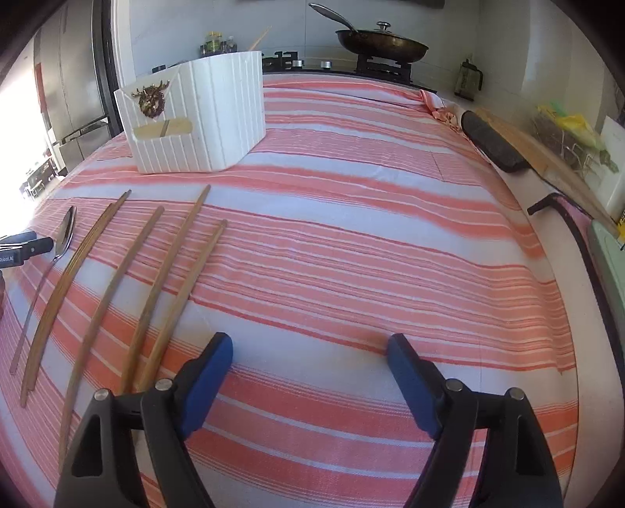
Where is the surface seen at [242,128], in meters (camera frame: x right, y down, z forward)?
(-0.071, -0.153, 0.221)

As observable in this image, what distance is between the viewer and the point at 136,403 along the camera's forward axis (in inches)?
2.22

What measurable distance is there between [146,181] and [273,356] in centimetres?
25.4

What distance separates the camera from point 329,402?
9.9cm

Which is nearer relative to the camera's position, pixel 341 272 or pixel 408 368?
pixel 408 368

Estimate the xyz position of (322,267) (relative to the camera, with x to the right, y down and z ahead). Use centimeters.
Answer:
(0.9, -0.2, 14.8)

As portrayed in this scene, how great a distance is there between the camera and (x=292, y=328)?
12.3 centimetres

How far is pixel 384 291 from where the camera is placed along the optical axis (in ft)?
0.45

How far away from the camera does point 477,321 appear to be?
12.1cm

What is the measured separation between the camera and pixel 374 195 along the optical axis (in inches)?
7.67

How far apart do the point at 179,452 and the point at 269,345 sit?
78mm

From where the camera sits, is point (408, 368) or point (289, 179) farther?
point (289, 179)

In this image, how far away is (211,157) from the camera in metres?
0.21

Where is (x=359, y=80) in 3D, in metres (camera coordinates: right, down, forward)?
(0.124, -0.457, 0.434)

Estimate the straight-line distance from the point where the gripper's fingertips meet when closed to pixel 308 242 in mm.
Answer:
64

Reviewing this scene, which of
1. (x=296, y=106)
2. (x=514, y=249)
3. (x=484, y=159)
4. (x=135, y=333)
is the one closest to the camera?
(x=135, y=333)

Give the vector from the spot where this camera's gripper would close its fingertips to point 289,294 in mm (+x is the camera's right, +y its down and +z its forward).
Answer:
(-12, -23, 6)

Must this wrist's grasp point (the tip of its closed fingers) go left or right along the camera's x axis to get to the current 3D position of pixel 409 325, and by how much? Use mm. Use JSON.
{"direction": "right", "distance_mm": 55}

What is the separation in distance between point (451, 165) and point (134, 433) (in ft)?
1.25

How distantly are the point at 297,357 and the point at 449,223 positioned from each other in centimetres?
16.2

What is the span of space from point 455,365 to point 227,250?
158 millimetres

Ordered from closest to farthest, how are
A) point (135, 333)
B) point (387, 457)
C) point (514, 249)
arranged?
point (387, 457)
point (135, 333)
point (514, 249)

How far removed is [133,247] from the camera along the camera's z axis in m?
0.15

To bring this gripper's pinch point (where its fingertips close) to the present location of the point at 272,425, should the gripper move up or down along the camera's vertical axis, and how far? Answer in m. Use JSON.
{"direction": "down", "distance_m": 0.034}

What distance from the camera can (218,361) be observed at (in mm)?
93

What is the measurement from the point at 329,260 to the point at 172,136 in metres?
0.21
